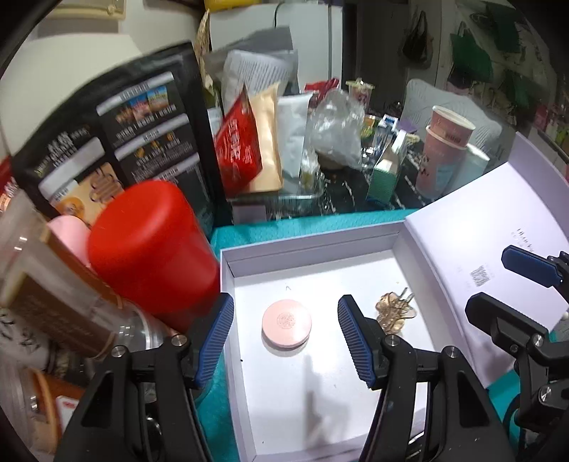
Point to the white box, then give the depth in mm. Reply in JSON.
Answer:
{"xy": [320, 245], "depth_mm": 247}

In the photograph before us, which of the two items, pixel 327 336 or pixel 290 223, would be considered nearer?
pixel 327 336

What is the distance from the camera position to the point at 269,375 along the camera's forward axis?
0.627ft

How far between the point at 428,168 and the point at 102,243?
472 millimetres

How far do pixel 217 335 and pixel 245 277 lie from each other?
17.6 cm

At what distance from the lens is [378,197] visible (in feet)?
1.128

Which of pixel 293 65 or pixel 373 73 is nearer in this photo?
pixel 293 65

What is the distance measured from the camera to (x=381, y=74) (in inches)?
79.49

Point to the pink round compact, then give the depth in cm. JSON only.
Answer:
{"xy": [286, 323], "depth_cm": 20.5}

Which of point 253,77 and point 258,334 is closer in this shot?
point 258,334

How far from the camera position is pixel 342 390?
176 mm

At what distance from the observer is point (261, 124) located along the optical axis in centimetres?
27.5

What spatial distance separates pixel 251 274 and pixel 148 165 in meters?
0.176

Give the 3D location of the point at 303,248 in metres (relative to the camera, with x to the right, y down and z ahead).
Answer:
(0.023, 0.010, 0.247)

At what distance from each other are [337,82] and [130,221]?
44.8 cm

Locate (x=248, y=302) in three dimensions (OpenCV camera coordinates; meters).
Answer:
(-0.040, 0.072, 0.245)

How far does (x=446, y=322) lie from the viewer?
0.171 metres

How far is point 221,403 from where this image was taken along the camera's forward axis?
17.3cm

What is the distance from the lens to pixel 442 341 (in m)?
0.174
